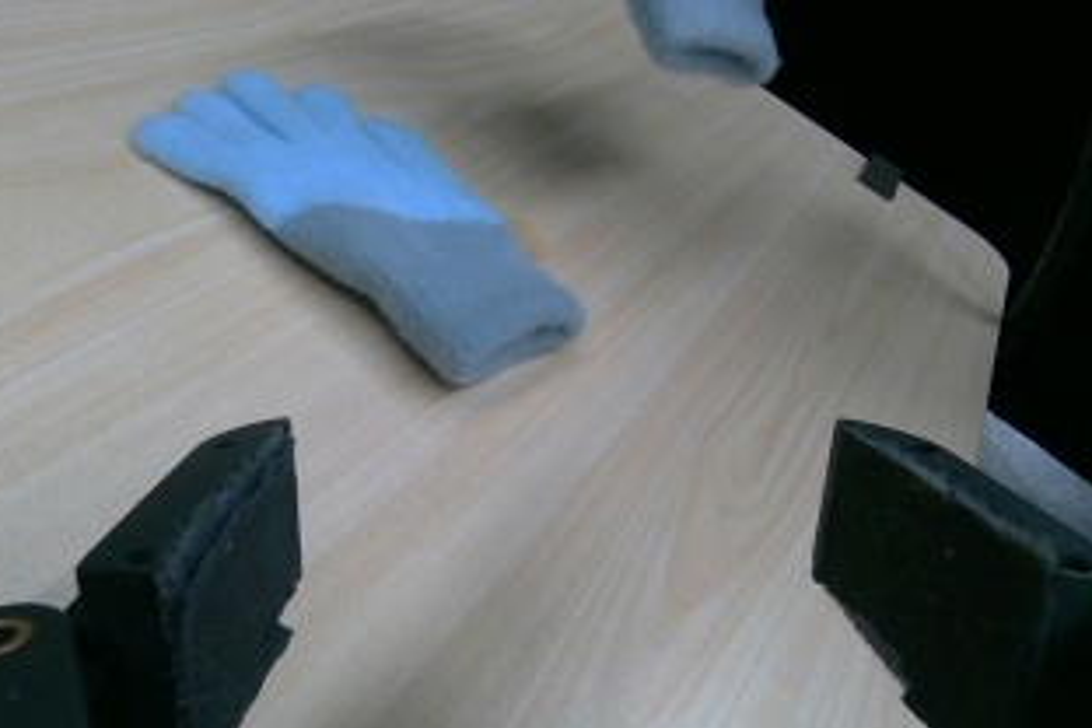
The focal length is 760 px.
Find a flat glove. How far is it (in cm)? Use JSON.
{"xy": [355, 211], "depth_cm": 20.7}
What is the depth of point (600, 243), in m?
0.269
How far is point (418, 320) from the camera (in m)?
0.187
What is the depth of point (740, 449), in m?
0.226
